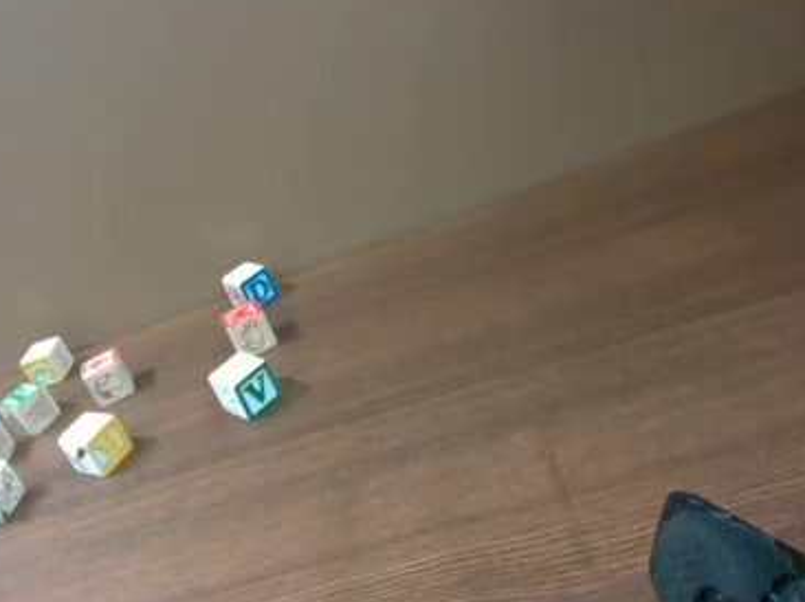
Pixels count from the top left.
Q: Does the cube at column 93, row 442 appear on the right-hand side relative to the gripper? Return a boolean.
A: false
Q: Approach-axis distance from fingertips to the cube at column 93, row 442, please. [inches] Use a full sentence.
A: To be level with the cube at column 93, row 442, the gripper must still advance 11.7in.
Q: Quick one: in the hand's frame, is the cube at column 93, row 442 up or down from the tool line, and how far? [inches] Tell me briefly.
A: Go 8.8in down.
